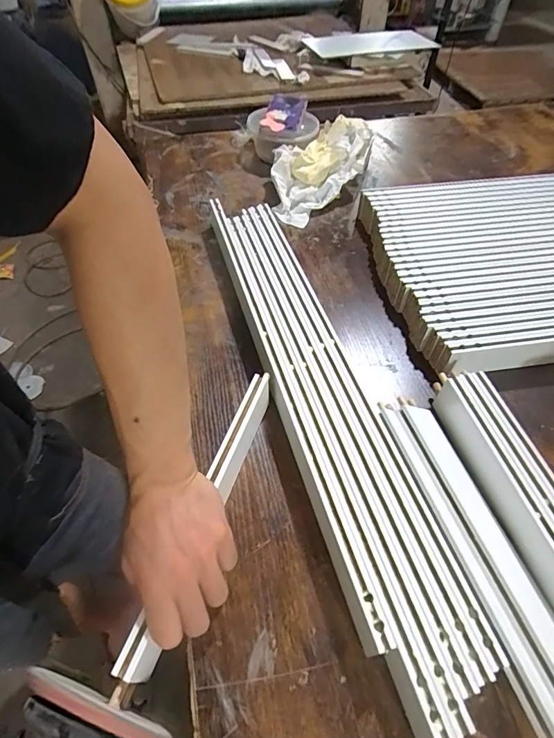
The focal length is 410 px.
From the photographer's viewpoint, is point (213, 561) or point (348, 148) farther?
point (348, 148)

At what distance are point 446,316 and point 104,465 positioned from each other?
54.2 cm

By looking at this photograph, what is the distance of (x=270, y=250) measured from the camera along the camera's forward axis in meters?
0.61

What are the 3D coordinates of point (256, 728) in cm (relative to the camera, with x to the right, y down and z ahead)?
(-1.6, 28.0, 31.6)

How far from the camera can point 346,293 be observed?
2.086ft

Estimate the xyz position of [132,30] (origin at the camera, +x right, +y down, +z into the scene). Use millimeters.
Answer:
(-722, -1694, 2026)

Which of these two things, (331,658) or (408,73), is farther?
(408,73)

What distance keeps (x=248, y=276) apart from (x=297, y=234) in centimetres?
20.0

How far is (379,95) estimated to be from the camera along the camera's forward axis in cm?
154.1

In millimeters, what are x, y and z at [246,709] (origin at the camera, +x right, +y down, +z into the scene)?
(-24, 271, 322)

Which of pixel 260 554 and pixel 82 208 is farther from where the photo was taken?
pixel 260 554

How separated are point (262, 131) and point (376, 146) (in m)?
0.27

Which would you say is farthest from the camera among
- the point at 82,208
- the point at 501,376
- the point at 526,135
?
the point at 526,135

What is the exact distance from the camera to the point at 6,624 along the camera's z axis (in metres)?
0.56

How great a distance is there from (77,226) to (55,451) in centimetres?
38.2

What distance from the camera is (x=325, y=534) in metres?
0.40

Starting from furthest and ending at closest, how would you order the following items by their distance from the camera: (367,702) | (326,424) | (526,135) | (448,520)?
(526,135)
(326,424)
(448,520)
(367,702)

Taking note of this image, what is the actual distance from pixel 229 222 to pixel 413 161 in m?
0.46

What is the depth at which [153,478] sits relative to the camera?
0.33m

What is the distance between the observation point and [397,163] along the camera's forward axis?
2.819 feet

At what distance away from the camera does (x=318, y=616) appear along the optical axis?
1.192 feet

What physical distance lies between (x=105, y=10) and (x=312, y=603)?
267.1 cm

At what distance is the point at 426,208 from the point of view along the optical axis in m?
0.64
